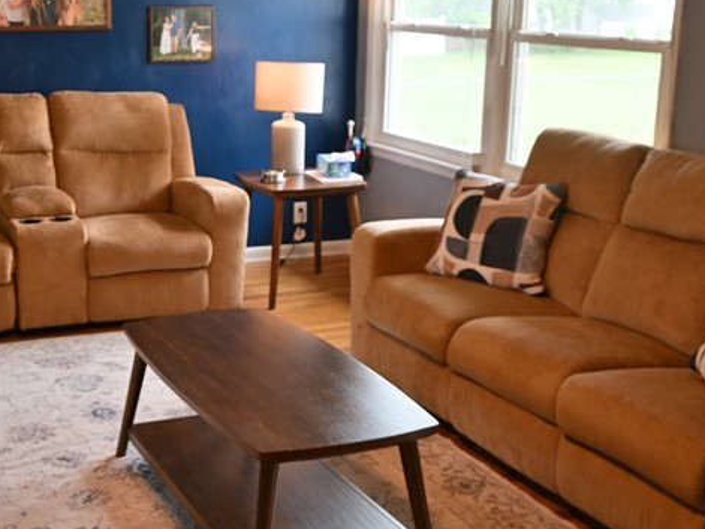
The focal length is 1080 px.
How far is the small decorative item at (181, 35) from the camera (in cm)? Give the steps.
Edge pixels: (147, 34), (214, 34)
Actual span ≈ 37.3 cm
Span in pixels = 214 − 147 = 67 px
Distance from the camera = focal length × actual span ÷ span in pixels = 1080 × 37.3 ÷ 67 = 601.3 cm
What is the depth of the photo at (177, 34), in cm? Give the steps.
Edge pixels: (147, 34), (214, 34)
Actual span ≈ 37.3 cm
Span in pixels = 214 − 147 = 67 px
Distance from the camera = focal length × actual span ÷ span in pixels = 1080 × 37.3 ÷ 67 = 601.3 cm
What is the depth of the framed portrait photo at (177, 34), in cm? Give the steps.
Edge pixels: (147, 34), (214, 34)
Actual span ≈ 37.3 cm
Span in pixels = 214 − 147 = 67 px
Distance from the camera = focal length × actual span ÷ span in pixels = 1080 × 37.3 ÷ 67 = 601.3 cm
